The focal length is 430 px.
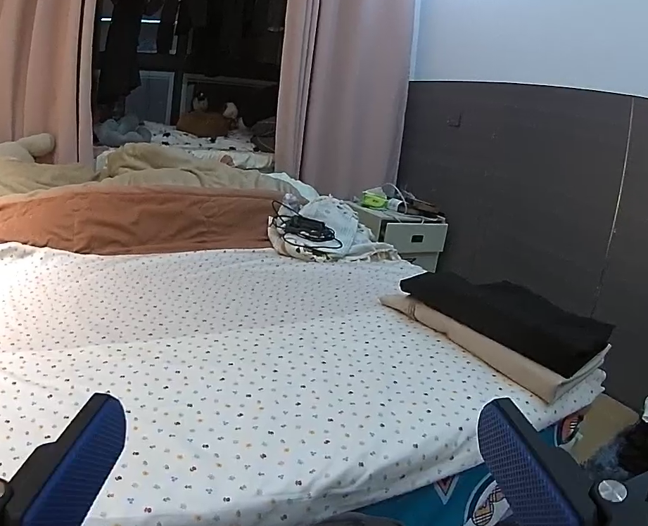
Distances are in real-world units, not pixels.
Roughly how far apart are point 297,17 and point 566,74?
3.853 feet

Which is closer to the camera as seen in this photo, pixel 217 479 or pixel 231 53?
pixel 217 479

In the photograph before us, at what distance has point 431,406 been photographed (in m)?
0.56

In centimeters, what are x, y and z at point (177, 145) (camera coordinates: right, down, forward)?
(-76.2, -62.1, 212.8)

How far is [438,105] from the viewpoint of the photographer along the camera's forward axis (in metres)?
2.07

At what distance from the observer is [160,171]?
122.0 cm

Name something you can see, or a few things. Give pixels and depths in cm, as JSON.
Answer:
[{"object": "folded black garment", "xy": [509, 317], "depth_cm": 67.2}, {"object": "white cloth", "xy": [312, 229], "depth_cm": 120.9}, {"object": "dotted white sheet", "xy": [189, 363], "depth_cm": 58.3}]

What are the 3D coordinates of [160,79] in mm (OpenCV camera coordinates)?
(-1003, -1154, 2384)

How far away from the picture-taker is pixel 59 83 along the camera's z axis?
1.41m

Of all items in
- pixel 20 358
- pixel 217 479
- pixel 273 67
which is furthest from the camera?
pixel 273 67

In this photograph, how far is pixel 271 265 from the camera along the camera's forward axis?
3.446 feet

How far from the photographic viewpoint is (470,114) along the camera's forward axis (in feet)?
6.17

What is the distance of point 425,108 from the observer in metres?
2.16

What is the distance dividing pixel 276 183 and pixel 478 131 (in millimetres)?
1040

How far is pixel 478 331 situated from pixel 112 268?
0.78 metres

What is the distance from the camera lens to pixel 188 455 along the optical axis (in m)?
0.41

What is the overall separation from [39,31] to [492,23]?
1995 mm

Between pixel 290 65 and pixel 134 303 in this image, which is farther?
pixel 290 65
